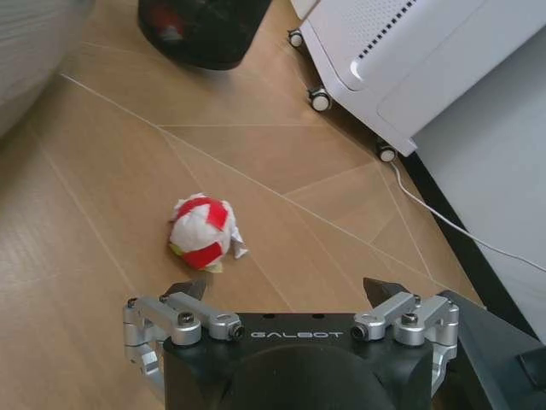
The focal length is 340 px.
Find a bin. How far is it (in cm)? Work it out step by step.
Position in the image: (206, 29)
Opposite edges: (143, 35), (254, 35)
Size in pixels = 254 - 143 = 111 px
Physical size ≈ 17.8 cm
Distance from the camera = focal length · physical size / size in pixels = 340 · 17.8 / 111 = 54.5 cm
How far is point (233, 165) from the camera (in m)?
0.464
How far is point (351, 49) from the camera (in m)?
0.842
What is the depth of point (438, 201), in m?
1.015
